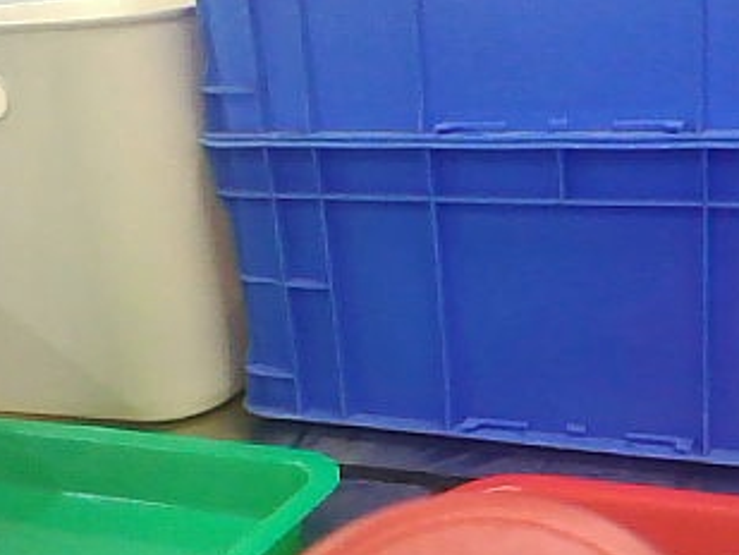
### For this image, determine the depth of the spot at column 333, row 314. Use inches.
Roughly 25.3 inches.

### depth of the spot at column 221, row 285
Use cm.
Somewhere near 69.2 centimetres.

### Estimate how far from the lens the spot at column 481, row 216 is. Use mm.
584 millimetres from the camera.

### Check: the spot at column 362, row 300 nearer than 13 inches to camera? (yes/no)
no

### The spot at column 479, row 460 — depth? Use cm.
Somewhere near 60.4 centimetres.

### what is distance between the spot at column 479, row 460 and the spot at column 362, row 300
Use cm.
It's about 10.6 centimetres.

